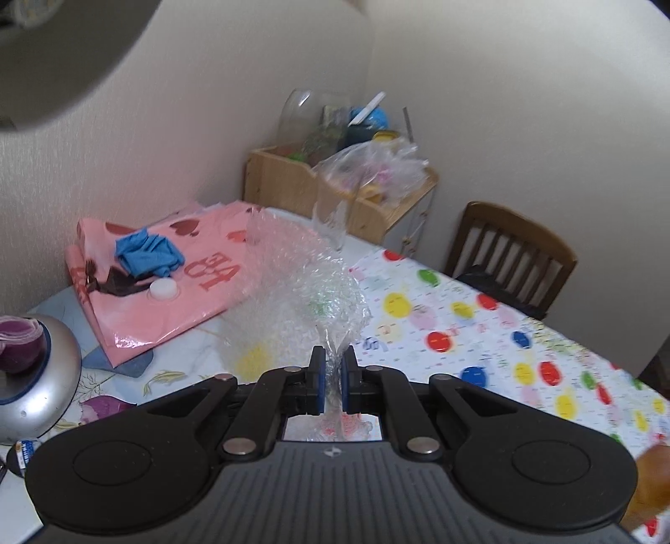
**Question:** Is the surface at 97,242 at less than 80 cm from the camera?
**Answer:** Yes

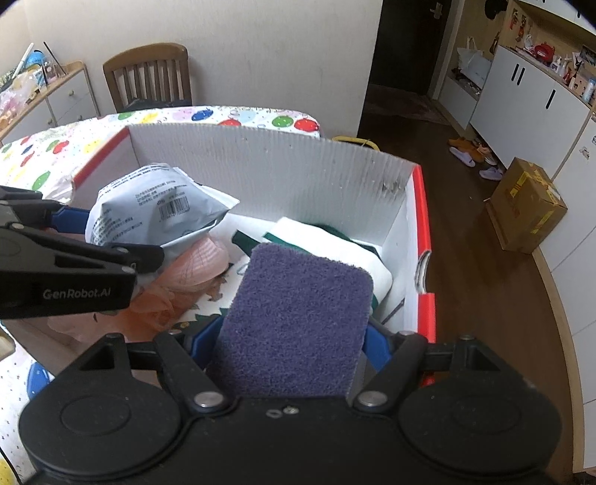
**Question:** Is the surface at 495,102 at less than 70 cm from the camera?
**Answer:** No

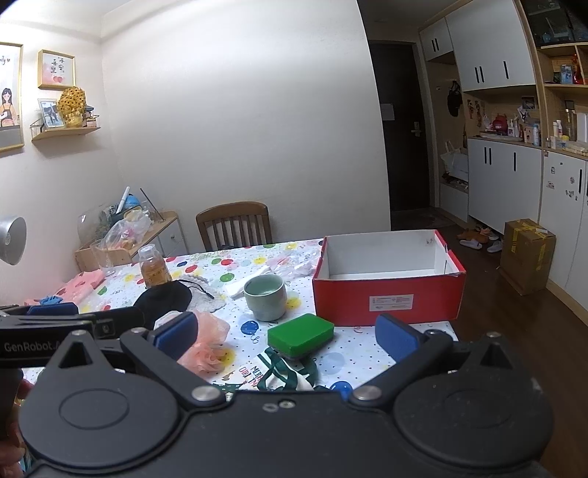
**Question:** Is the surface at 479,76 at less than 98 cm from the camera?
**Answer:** No

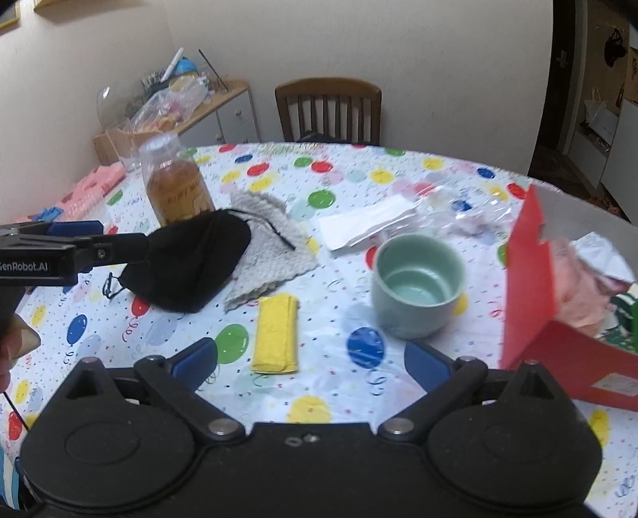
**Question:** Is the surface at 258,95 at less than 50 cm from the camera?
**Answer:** No

